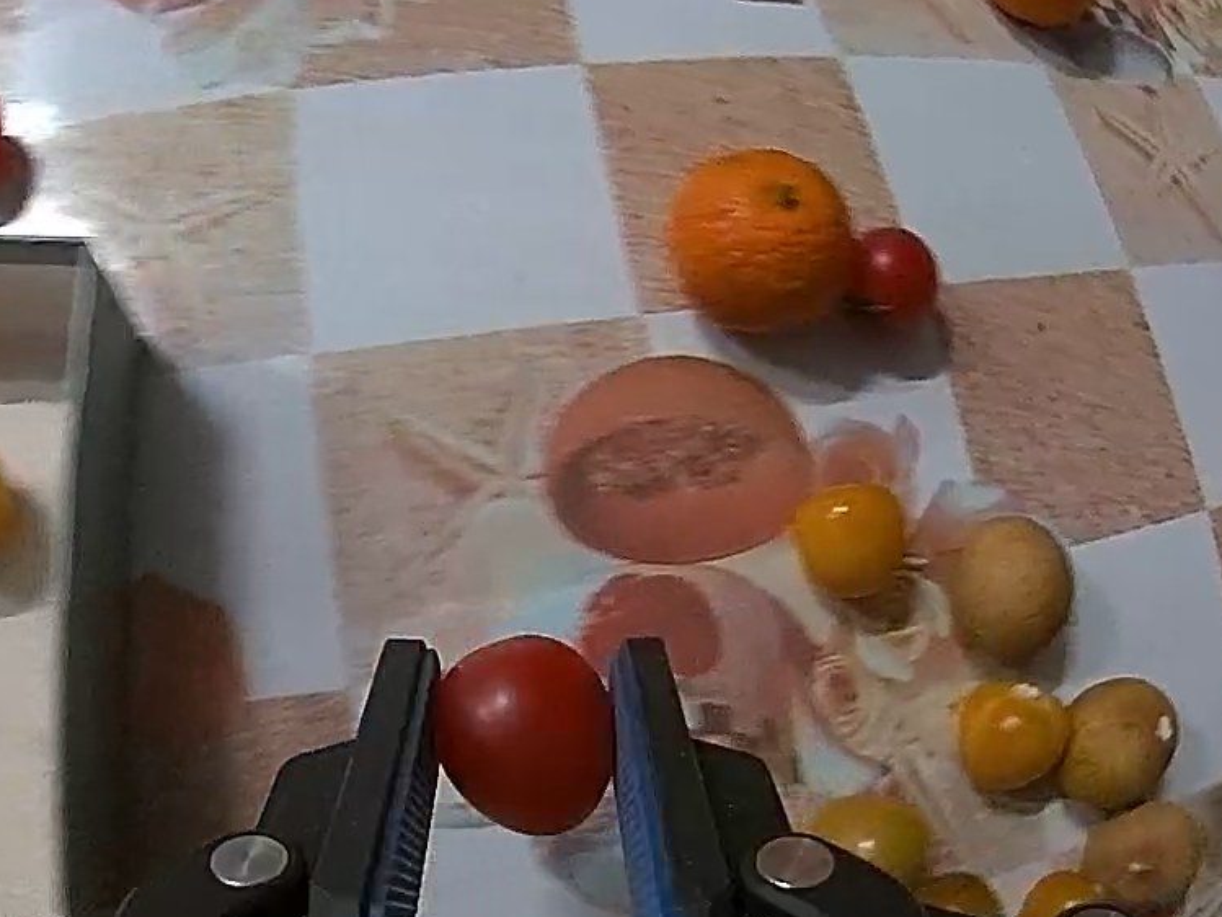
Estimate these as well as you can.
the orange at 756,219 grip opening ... 3.4 cm
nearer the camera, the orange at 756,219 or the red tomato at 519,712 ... The red tomato
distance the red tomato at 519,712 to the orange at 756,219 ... 10.5 cm
